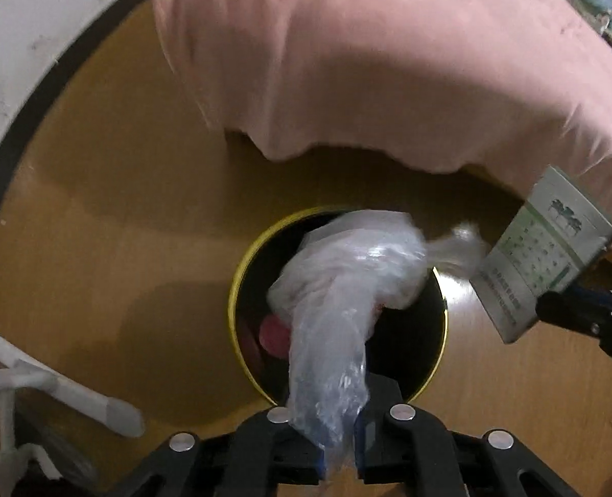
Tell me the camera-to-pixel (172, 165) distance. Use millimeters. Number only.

597

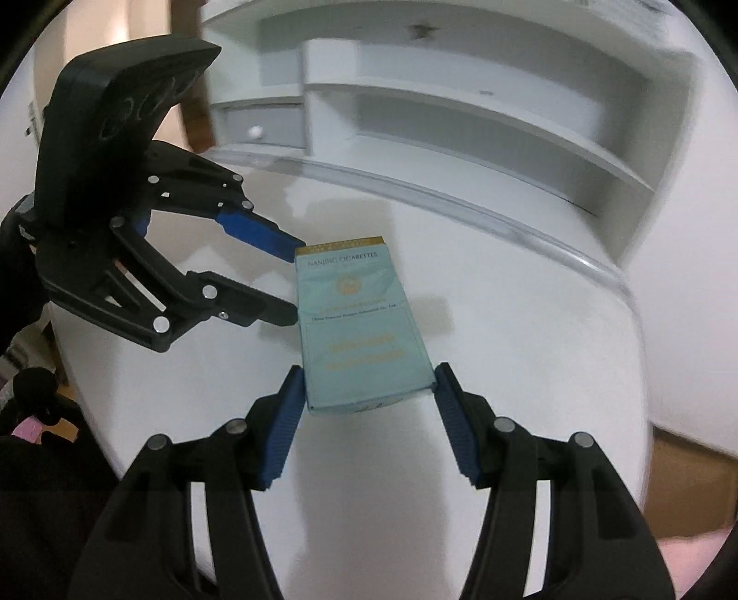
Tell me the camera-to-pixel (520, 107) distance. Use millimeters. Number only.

307

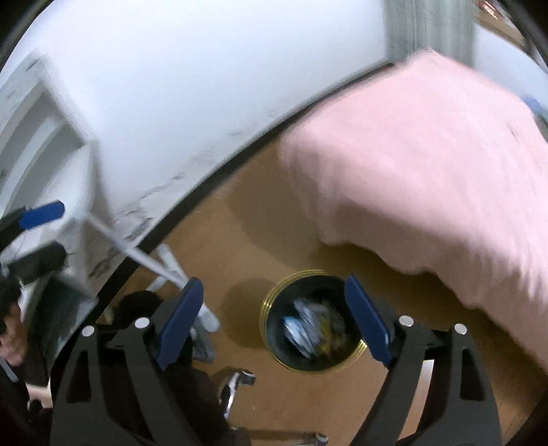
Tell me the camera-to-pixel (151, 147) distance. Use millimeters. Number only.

719

